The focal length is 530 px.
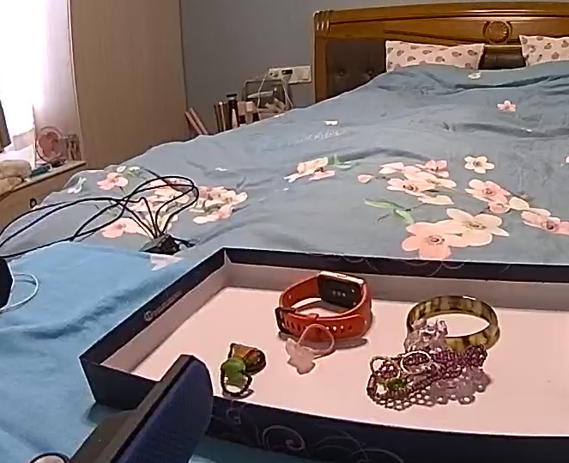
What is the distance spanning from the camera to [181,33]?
117.66 inches

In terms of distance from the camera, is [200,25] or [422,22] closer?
[422,22]

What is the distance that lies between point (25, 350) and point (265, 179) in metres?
0.783

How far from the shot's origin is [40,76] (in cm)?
255.3

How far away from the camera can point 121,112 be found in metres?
2.717

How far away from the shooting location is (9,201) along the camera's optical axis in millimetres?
2159

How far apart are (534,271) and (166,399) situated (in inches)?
12.69

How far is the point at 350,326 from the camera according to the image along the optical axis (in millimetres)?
346

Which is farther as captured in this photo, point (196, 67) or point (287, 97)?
point (196, 67)

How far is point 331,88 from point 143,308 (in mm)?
2283

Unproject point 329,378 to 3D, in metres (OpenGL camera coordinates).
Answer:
(0.025, -0.089, -0.312)

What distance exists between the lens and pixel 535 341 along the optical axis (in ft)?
1.016

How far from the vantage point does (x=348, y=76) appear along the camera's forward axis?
2.437 m

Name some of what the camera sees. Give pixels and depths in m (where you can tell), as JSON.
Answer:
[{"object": "green ring", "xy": [234, 370]}, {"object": "floral duvet", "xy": [506, 185], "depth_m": 0.875}, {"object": "small pale charm", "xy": [305, 355], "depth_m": 0.337}, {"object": "gold bangle", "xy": [452, 316]}, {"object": "orange watch", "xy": [326, 301]}]

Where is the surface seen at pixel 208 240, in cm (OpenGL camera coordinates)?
(-11.1, -1.3, -77.0)

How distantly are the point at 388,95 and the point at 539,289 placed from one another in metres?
1.676

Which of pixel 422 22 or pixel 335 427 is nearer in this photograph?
pixel 335 427

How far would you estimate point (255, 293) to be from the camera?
436 millimetres
